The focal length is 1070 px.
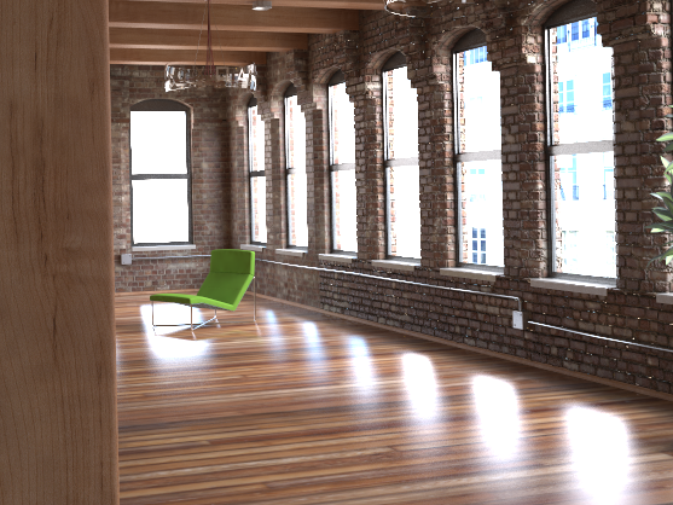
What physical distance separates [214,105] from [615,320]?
9.17m

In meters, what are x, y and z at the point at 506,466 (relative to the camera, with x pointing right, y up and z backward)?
(0.85, -1.08, -5.54)

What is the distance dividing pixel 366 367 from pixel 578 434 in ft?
8.68

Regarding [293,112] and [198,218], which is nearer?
[293,112]

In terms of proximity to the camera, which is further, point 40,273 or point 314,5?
point 314,5

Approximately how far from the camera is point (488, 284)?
363 inches

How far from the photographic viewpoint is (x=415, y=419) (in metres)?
6.68

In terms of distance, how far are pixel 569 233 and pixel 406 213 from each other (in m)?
2.74

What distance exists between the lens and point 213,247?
15.8m

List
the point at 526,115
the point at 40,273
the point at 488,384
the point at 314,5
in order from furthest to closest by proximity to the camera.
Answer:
the point at 314,5, the point at 526,115, the point at 488,384, the point at 40,273

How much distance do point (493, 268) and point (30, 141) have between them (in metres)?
8.15

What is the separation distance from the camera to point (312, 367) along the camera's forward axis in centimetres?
868

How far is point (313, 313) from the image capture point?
495 inches

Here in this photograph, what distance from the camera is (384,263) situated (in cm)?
1104

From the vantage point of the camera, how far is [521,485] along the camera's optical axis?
17.1ft

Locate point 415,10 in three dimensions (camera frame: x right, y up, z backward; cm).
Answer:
(41, 127, -557)

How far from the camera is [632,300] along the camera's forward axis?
7521 millimetres

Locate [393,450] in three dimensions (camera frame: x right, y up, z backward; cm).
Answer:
(30, -107, -591)

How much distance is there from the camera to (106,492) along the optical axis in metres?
1.56

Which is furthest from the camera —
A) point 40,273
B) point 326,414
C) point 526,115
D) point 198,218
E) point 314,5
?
point 198,218

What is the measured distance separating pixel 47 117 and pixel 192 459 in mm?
4428

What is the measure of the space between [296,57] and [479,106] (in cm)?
360
